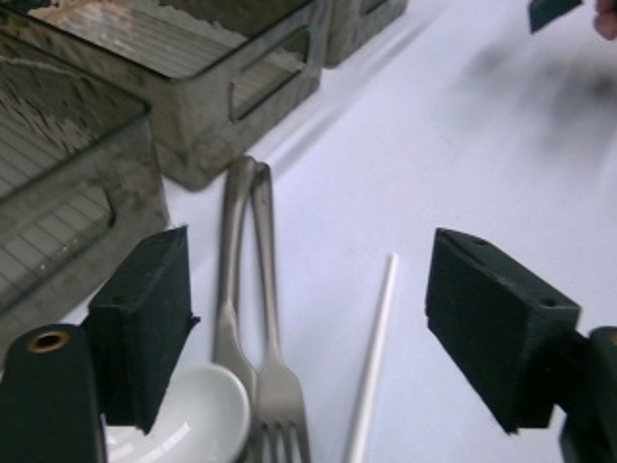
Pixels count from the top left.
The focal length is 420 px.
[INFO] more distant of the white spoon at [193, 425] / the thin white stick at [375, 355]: the thin white stick
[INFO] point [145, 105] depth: 7.0 inches
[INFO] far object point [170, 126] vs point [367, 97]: point [367, 97]
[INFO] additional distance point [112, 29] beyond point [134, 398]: 11.6 inches
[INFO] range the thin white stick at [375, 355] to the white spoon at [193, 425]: 3.5 inches
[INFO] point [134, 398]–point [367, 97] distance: 12.0 inches
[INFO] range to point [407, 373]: 7.8 inches
